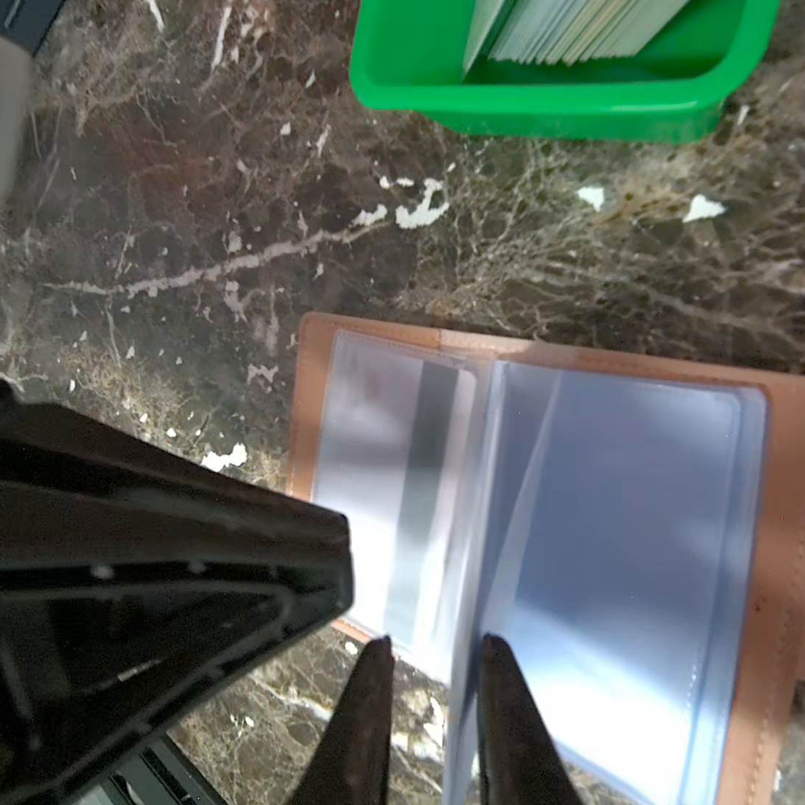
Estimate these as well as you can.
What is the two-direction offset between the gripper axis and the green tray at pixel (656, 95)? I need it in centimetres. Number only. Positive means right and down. 4.4, -9.1
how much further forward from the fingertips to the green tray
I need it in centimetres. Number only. 4.2
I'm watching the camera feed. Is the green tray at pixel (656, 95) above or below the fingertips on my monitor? above
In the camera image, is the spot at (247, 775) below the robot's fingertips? yes
